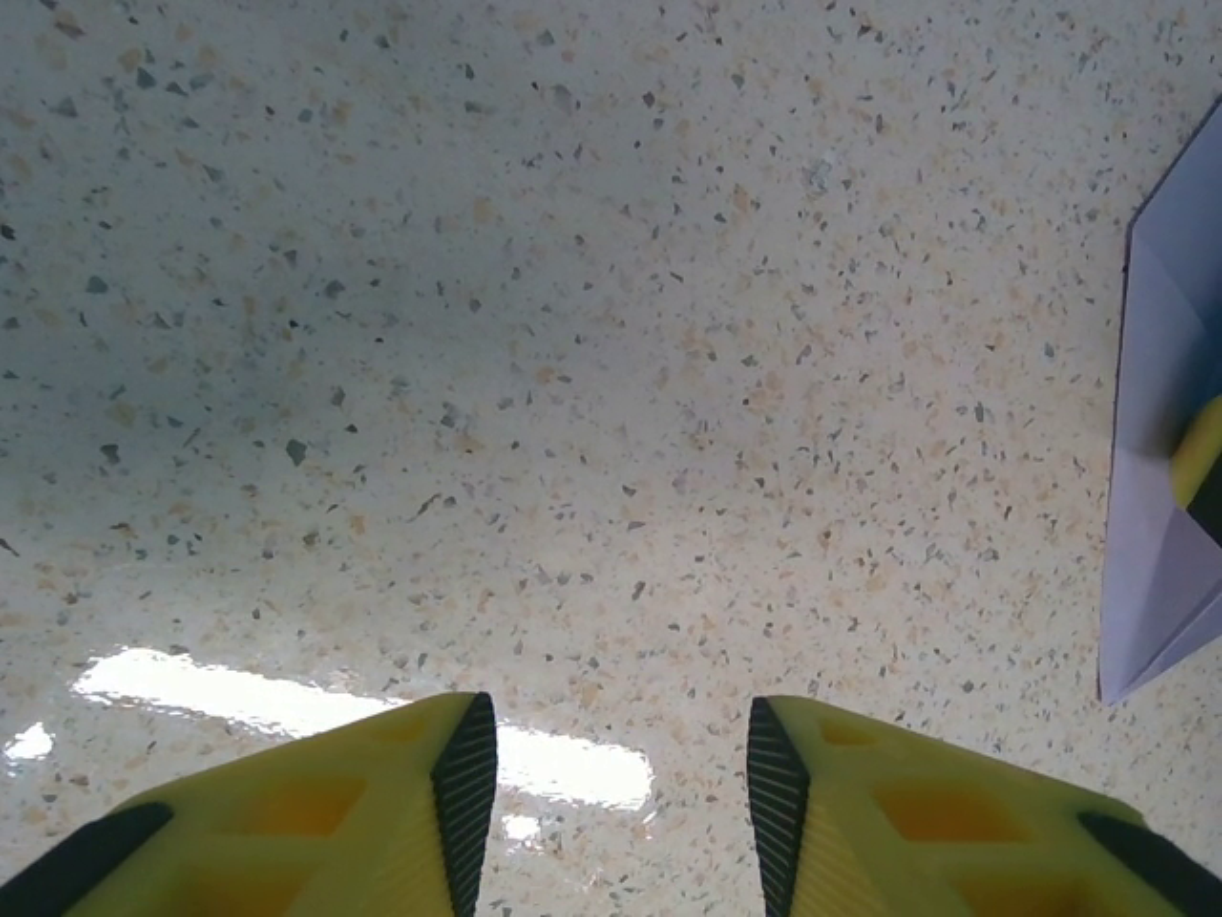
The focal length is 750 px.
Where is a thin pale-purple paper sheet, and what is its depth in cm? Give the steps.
Pixel: (1165, 564)
Opposite edges: (1160, 184), (1160, 671)
Span in the image = 671 - 184 = 487 px
True span ≈ 14.4 cm
Depth = focal length * true span / span in the image = 750 * 14.4 / 487 = 22.2 cm
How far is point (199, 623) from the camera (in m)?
0.129
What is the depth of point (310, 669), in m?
0.137
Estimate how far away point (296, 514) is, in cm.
13.1
